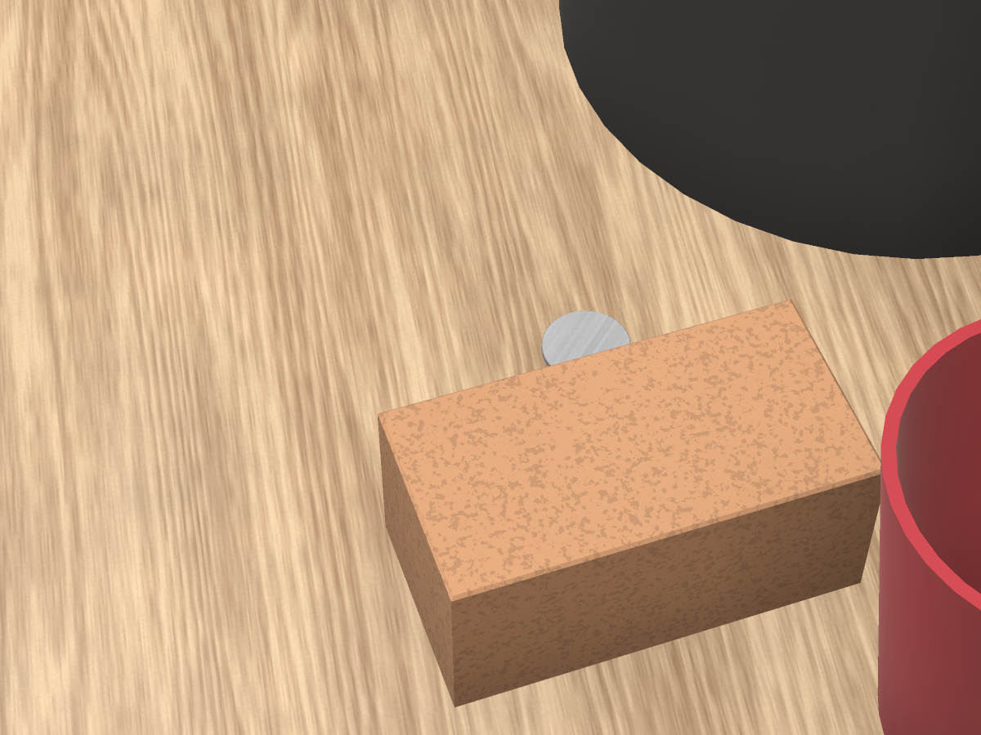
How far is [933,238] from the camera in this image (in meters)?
0.593

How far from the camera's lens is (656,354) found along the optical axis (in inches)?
20.42

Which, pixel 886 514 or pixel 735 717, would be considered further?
pixel 735 717

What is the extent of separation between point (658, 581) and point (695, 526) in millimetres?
20

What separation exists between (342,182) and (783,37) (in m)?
0.138

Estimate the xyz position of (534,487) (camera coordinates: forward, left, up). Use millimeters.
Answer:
(495, -10, -27)

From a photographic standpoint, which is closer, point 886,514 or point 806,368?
point 886,514

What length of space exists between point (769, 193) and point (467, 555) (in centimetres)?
16.2

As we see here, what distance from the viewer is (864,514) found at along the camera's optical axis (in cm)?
51.0

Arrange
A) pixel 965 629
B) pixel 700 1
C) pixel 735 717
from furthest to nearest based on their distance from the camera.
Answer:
pixel 700 1
pixel 735 717
pixel 965 629

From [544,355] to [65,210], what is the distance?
0.467 feet

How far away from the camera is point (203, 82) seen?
2.107 feet

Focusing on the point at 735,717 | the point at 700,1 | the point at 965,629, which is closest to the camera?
the point at 965,629

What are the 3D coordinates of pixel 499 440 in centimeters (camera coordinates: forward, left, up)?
(50.3, -0.2, -1.7)

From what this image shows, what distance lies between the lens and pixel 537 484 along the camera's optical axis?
496mm

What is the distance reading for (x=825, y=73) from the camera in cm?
55.0

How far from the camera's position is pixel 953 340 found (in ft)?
1.502

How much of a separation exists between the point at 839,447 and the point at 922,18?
0.354 feet

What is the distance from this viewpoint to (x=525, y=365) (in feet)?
1.897

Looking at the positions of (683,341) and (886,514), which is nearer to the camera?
(886,514)

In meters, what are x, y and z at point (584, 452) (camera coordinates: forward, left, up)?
(0.501, -0.021, -0.019)

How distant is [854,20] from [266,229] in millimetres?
173

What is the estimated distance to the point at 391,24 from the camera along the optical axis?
0.656 meters
